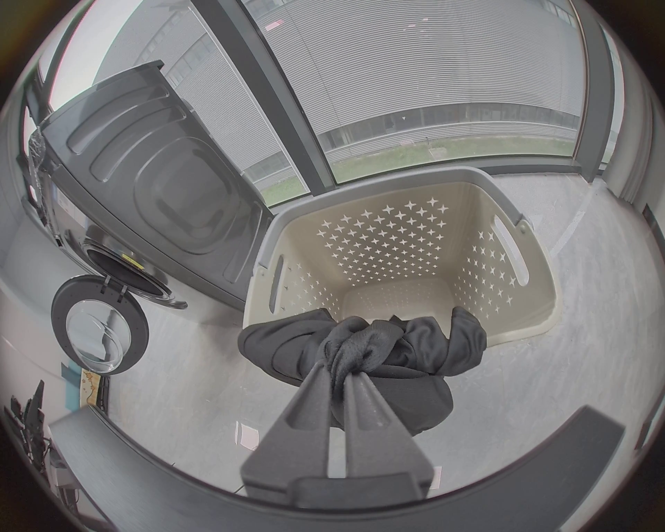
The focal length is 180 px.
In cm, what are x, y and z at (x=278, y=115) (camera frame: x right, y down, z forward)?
(-17.6, -48.6, 46.7)

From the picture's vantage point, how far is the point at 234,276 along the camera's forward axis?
44.6cm

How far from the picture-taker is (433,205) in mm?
287

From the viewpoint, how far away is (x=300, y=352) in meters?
0.17

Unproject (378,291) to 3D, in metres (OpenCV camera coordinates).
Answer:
(0.138, 0.079, 0.539)

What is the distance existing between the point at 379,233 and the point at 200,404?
38.58 inches

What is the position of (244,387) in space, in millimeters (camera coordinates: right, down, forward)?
(-323, 445, 534)

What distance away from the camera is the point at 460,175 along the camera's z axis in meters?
0.23

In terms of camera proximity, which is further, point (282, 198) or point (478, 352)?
point (282, 198)

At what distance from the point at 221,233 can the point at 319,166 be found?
1.513ft

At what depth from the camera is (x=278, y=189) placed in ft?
2.78

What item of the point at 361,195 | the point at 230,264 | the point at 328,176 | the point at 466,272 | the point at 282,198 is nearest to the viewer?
the point at 361,195

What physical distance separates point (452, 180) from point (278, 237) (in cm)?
31.5

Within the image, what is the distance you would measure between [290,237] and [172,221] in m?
0.26

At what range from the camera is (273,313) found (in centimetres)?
28.5

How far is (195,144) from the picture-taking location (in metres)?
0.34

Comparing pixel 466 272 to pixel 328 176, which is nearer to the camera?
pixel 466 272

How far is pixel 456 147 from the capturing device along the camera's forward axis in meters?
0.60

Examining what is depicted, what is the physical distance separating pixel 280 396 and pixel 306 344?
467 mm

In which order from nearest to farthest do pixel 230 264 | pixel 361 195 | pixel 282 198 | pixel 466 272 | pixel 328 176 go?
pixel 361 195 < pixel 466 272 < pixel 230 264 < pixel 328 176 < pixel 282 198

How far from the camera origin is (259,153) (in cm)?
67.3

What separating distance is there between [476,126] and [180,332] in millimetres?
1805

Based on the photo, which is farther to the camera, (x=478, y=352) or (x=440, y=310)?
(x=440, y=310)
